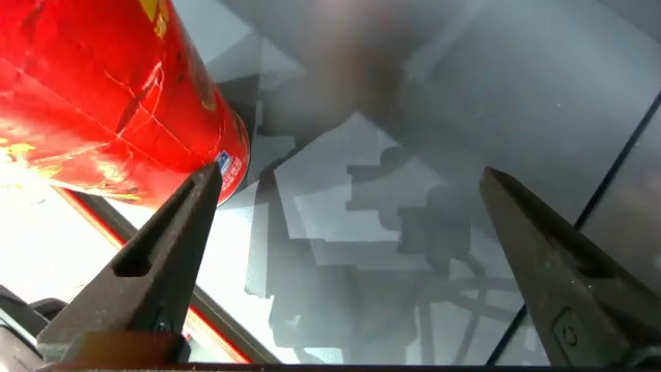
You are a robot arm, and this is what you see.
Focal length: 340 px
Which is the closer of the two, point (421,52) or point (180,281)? point (180,281)
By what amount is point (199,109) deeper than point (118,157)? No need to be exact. 2cm
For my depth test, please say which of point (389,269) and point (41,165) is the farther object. point (389,269)
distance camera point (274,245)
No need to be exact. 18cm
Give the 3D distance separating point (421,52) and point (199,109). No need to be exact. 16cm
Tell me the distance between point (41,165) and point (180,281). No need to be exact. 4cm
